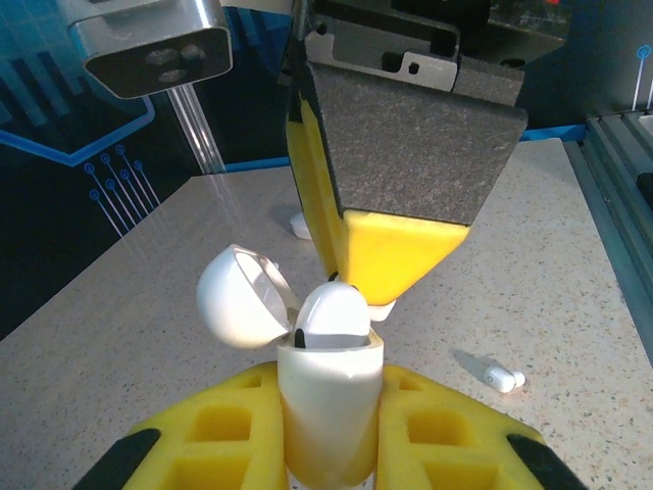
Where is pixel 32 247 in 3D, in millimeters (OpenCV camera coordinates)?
(-418, 4, 558)

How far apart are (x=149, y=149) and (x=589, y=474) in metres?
0.785

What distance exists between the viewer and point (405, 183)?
0.325 ft

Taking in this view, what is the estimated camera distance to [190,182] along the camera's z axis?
0.836 metres

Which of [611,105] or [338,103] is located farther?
[611,105]

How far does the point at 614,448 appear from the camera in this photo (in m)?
0.245

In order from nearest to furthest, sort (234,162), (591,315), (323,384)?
(323,384) < (591,315) < (234,162)

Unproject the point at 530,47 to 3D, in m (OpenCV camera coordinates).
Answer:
(0.053, -0.052, 0.103)

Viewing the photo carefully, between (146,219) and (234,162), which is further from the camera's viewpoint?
(234,162)

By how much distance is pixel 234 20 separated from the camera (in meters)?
0.704

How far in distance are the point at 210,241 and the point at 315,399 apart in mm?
560

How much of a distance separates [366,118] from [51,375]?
49.5cm

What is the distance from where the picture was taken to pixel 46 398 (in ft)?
1.334

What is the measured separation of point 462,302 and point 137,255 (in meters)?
0.494

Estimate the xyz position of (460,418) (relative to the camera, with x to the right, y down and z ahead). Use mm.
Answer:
(23, 29, 67)

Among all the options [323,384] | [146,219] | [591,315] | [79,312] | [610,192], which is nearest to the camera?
[323,384]

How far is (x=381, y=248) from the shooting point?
4.11 inches

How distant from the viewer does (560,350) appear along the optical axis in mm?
310

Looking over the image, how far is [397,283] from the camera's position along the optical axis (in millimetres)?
116

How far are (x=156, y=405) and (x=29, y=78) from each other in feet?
1.667

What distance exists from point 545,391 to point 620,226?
242mm

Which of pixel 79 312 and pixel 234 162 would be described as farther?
pixel 234 162

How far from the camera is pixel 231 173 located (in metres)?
0.820
